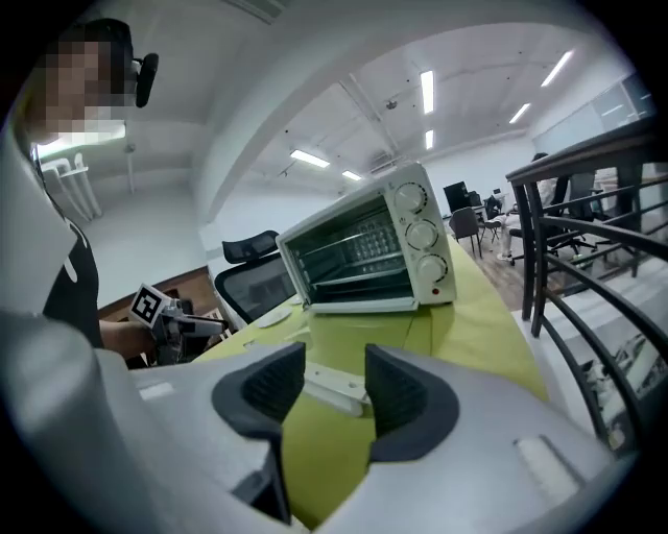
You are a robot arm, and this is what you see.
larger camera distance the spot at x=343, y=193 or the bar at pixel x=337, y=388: The spot at x=343, y=193
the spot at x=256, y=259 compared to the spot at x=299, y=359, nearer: The spot at x=299, y=359
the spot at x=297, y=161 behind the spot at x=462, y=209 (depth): 152 cm
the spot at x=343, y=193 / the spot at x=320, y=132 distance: 309 cm
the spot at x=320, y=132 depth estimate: 289 cm
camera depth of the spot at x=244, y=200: 302 cm
